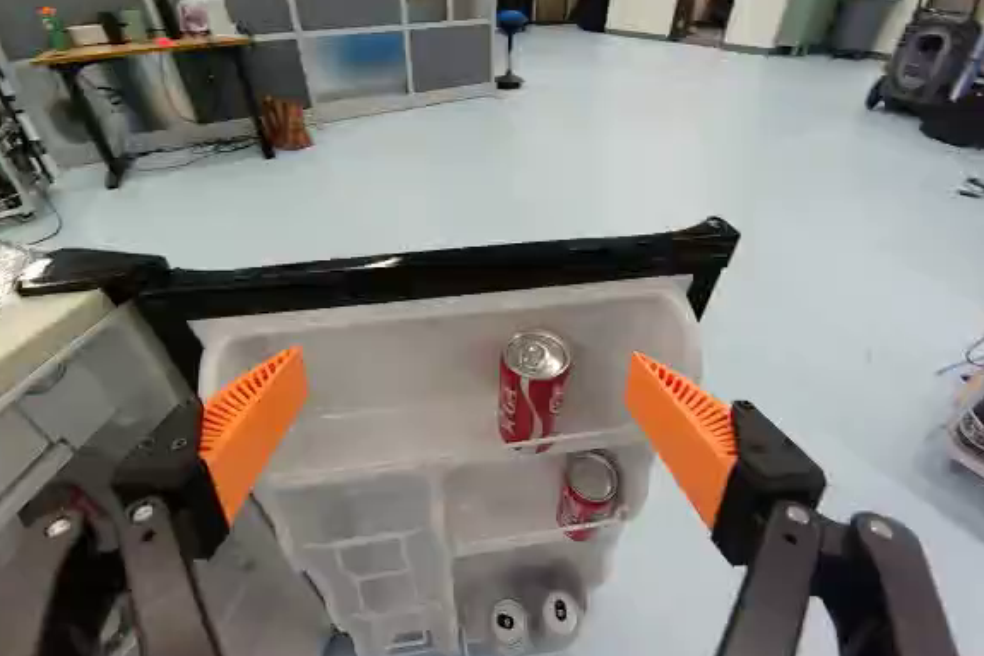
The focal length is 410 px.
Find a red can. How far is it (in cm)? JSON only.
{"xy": [534, 365], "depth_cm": 32.5}
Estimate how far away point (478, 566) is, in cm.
58.3
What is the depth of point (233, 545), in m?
0.583
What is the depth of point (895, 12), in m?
4.807
